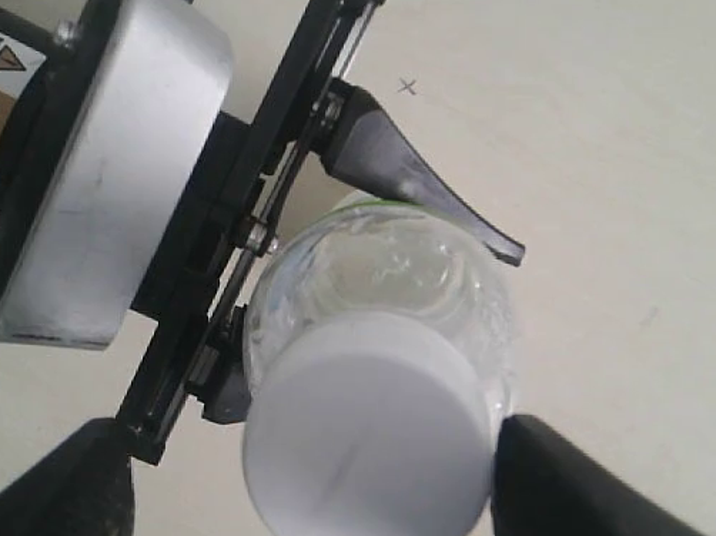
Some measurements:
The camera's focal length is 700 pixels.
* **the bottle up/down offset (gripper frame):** up: 24 millimetres
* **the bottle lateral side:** right
